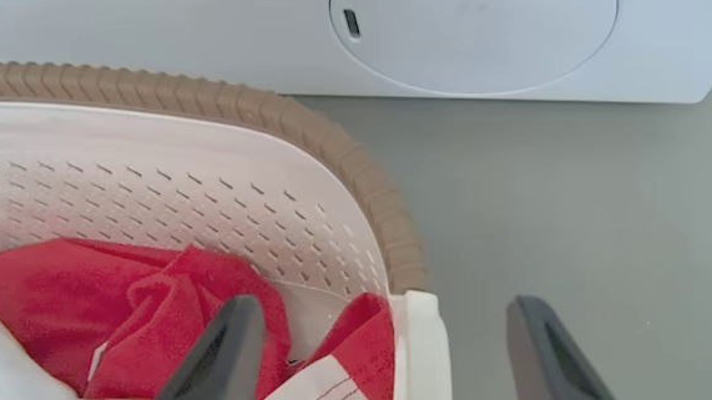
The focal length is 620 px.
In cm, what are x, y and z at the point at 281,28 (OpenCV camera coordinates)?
(-3.1, -7.1, 25.6)

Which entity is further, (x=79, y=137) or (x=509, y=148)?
(x=509, y=148)

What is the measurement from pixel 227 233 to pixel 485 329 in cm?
12.6

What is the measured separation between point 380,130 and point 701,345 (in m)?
0.182

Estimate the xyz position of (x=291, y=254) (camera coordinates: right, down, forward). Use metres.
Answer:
(-0.026, 0.023, 0.253)

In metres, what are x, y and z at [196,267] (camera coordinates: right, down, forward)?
(-0.064, 0.028, 0.250)

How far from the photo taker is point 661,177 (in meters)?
0.293

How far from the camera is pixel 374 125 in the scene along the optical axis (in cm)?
32.3

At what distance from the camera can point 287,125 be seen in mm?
178

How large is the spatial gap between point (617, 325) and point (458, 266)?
7.7cm

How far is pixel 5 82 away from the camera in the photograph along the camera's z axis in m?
0.197

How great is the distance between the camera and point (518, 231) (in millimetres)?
296

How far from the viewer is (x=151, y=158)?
0.206 meters

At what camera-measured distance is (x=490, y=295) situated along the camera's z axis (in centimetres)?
28.7

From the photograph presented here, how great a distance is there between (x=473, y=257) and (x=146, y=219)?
0.149 m

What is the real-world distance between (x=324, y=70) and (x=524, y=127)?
10.6 centimetres

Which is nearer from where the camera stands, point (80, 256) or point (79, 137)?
point (79, 137)

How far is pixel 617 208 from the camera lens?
0.293 meters

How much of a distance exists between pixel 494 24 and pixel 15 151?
181mm

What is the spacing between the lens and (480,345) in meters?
0.282
